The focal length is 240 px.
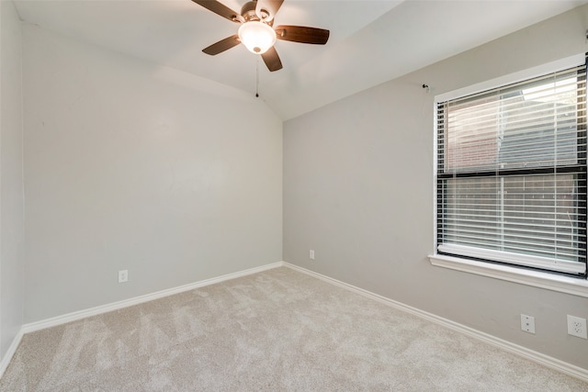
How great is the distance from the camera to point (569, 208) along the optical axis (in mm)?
1616

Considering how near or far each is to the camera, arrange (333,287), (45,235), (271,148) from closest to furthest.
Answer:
(45,235), (333,287), (271,148)

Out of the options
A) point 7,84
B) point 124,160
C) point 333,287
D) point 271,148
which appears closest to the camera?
point 7,84

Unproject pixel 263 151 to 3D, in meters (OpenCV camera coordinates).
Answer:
(-0.46, -0.68, 3.61)

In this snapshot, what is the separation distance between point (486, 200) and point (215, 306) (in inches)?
105

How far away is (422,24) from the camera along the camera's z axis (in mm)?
1889

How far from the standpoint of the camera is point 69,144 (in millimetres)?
2174

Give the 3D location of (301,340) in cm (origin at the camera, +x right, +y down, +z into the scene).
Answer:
(6, 114, 189)

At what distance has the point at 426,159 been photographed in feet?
7.26

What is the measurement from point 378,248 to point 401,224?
0.37m

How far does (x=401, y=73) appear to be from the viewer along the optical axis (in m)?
2.37

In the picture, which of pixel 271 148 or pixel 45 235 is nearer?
pixel 45 235

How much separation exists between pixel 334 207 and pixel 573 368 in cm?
221

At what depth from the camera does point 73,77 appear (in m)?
2.19

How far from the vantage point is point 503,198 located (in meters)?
1.90

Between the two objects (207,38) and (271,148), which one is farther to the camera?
(271,148)

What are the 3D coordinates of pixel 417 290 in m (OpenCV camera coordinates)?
(1.18, 0.90, 2.29)

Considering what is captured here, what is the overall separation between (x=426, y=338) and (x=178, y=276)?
8.47ft

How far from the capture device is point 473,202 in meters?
2.06

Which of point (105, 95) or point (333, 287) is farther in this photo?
point (333, 287)

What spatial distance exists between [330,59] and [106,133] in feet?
7.77

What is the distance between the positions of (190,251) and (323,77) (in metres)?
2.59

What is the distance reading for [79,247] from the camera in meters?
2.23
